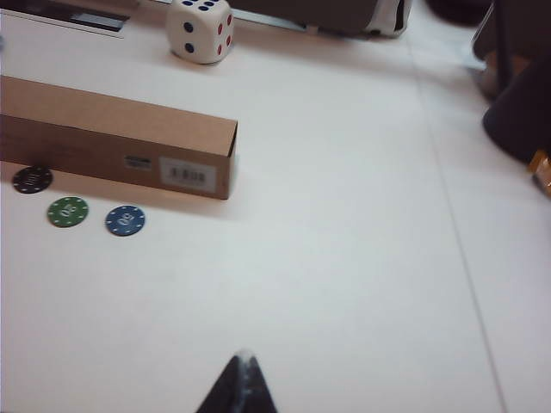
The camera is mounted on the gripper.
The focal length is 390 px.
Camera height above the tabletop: 34.0 centimetres
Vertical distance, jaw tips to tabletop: 24.3 centimetres
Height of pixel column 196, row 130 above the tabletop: 6.5 centimetres
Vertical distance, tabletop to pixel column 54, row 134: 5.3 centimetres
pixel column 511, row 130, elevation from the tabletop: 2.9 centimetres
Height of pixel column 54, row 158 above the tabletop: 2.0 centimetres
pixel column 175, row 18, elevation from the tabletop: 6.2 centimetres
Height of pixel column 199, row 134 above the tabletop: 6.5 centimetres
